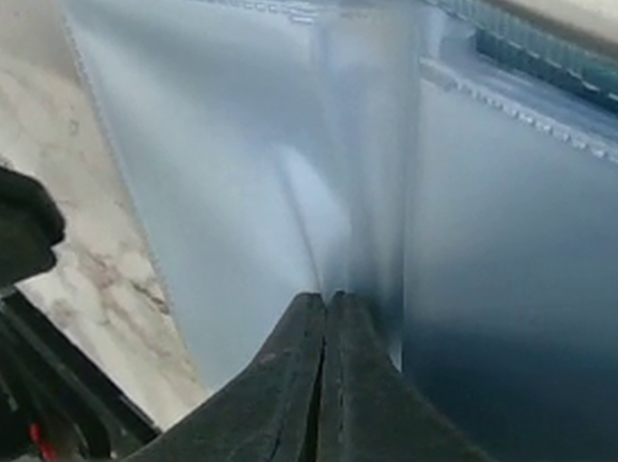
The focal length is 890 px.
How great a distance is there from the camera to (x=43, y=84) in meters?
0.250

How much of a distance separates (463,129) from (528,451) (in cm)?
4.8

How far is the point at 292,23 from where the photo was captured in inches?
4.74

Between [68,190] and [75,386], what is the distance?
0.449 ft

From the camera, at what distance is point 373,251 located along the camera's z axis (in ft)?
0.440

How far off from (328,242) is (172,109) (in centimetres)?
3.6

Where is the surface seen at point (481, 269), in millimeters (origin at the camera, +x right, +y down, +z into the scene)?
(23, 5, 117)

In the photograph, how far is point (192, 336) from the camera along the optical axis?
0.195 meters

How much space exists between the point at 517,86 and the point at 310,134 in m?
0.038

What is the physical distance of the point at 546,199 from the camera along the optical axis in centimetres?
10.3

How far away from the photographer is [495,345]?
4.76 inches

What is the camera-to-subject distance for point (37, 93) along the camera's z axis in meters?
0.258

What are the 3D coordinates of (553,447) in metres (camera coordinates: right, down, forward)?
(0.033, 0.029, 0.119)

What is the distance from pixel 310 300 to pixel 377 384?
0.124 feet

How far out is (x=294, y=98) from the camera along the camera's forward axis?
12.8 centimetres

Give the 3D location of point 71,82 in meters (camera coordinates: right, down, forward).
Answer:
(-0.061, -0.039, 0.232)

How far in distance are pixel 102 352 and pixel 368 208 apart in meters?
0.218

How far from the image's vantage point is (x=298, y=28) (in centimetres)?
12.0
